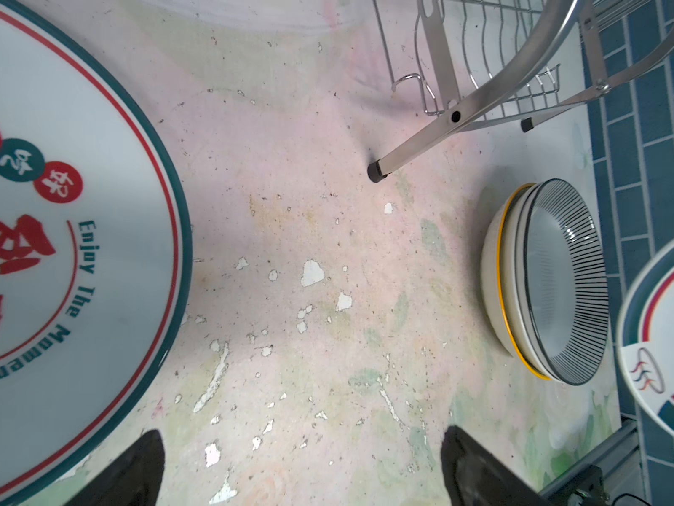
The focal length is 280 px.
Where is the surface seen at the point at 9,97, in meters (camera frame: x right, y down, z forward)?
(-0.149, -0.067, 0.115)

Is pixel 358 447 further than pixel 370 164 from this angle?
No

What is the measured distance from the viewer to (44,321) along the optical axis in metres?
0.110

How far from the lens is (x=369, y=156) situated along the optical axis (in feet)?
0.840

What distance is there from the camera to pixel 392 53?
0.289m

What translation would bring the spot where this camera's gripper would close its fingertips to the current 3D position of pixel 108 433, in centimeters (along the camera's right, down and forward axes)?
(-9.5, 2.2, 2.4)

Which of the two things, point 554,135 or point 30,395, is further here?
point 554,135

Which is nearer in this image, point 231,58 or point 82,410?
point 82,410

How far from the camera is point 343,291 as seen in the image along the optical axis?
22.2cm

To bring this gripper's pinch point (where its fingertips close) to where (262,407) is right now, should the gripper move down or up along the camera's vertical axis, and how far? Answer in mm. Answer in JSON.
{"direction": "down", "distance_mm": 37}

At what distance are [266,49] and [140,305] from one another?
18.4 cm

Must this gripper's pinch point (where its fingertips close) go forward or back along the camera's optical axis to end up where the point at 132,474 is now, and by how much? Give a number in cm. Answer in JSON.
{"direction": "back", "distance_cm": 3.0}

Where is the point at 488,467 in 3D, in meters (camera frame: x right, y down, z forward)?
(0.039, 0.053, 0.077)

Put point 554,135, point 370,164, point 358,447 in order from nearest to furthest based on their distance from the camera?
1. point 358,447
2. point 370,164
3. point 554,135

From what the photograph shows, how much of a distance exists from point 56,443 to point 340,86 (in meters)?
0.278

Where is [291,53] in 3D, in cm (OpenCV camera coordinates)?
(-3.6, -14.0, 22.0)

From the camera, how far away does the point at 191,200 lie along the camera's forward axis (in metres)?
0.163

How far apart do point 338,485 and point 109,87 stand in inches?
10.75

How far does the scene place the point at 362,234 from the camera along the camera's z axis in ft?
0.791

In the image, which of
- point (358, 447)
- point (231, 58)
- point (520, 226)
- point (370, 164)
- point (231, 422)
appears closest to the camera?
point (231, 422)

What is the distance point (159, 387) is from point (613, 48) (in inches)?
35.12

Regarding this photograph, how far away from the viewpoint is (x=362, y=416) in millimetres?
219

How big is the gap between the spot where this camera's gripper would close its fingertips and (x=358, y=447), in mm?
151

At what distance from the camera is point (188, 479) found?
0.143 m

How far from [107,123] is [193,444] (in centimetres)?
16.8

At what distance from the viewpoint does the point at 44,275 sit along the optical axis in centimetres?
11.3

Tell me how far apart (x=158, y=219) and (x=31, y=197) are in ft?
0.169
